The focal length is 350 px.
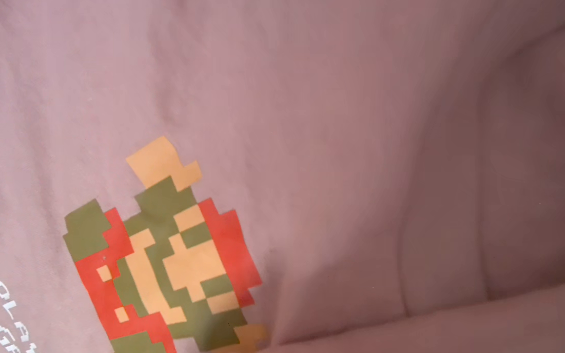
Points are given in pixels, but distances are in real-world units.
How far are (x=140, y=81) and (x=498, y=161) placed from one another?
114mm

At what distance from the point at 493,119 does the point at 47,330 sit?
8.76 inches

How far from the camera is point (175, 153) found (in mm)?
127

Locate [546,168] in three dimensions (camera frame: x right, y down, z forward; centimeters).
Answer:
(6.3, -0.1, 9.1)

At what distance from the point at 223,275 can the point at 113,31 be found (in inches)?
3.62

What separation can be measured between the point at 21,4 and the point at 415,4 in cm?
14.7

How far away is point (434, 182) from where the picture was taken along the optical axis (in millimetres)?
100

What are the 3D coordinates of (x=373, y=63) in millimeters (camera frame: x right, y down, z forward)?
(24, -27, 100)

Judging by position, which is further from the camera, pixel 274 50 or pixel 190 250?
pixel 190 250

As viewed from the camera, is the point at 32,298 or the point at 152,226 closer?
the point at 152,226

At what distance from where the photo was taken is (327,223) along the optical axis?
0.11 metres

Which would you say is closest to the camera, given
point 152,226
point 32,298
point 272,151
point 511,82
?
point 511,82

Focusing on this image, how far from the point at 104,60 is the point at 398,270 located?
0.409 feet

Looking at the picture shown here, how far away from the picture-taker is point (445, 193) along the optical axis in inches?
3.91

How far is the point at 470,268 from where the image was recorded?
10.0cm

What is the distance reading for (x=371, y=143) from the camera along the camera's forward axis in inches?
4.07

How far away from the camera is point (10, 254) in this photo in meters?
0.17

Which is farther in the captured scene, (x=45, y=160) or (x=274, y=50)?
(x=45, y=160)

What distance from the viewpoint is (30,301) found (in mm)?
175

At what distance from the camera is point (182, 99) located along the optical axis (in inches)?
4.79

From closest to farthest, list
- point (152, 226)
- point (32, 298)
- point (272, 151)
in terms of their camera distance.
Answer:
point (272, 151)
point (152, 226)
point (32, 298)

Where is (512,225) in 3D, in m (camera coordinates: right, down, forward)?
(0.060, 0.013, 0.096)

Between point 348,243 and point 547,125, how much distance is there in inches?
2.17
